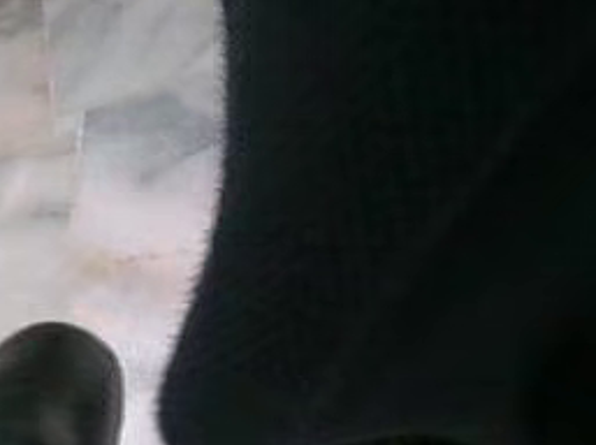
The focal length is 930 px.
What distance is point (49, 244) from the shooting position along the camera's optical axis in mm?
963

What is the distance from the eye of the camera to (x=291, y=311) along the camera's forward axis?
0.062 m

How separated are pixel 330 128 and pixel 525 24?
0.042 feet

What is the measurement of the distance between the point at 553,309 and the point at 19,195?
0.986 metres

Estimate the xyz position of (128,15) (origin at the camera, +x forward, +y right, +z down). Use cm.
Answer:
(108.7, -19.2, -23.1)

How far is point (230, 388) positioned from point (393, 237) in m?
0.015

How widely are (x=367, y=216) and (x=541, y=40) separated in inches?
0.58

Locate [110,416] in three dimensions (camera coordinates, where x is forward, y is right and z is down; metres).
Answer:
(0.093, -0.019, 0.020)

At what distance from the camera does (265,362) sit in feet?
0.209

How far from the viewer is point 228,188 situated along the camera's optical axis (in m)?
0.062

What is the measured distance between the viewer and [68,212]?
975 mm

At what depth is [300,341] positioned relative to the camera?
63mm

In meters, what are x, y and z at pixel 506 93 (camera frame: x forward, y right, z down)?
(0.059, 0.012, -0.008)

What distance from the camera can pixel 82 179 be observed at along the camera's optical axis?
3.251 ft

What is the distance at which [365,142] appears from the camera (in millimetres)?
59

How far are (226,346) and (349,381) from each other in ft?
0.034

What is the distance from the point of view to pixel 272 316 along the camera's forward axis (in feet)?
0.205
